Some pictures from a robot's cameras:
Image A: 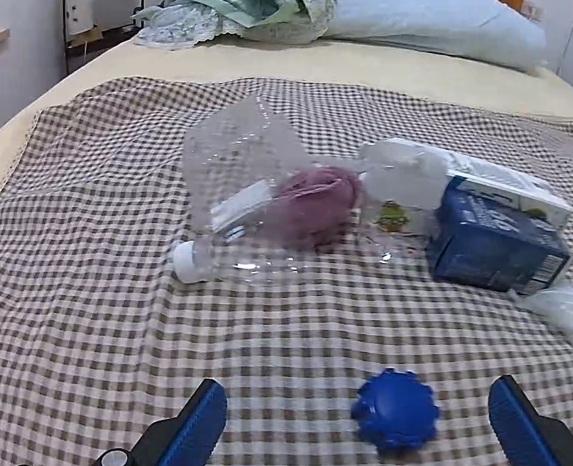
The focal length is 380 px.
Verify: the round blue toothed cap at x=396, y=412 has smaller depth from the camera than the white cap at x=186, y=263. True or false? true
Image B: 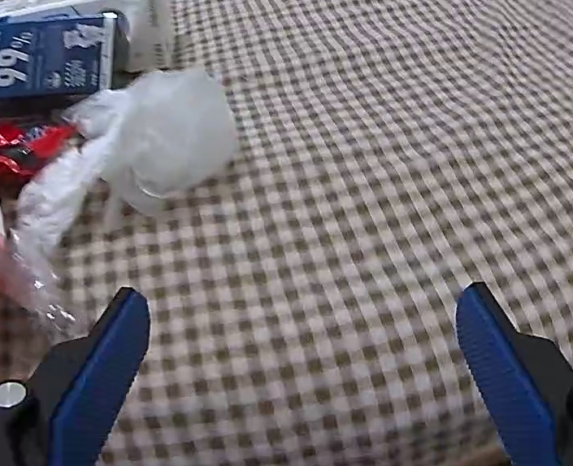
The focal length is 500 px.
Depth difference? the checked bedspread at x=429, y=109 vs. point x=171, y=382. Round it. 11cm
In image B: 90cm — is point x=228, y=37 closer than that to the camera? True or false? true
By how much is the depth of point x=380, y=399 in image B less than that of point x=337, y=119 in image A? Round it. 33cm
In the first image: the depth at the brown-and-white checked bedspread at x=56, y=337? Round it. 23cm
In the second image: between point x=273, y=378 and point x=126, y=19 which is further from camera point x=126, y=19
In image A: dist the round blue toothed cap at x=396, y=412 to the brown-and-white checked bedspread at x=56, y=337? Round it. 24cm
